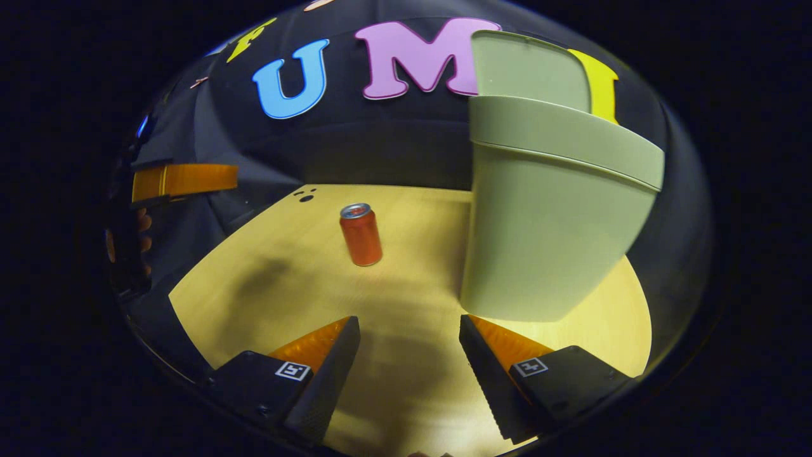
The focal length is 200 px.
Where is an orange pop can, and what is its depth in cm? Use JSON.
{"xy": [359, 224], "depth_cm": 31.2}
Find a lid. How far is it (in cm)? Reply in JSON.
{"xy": [534, 125], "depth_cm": 9.1}
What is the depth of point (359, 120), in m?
0.449
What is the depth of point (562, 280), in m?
0.158
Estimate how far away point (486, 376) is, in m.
0.077
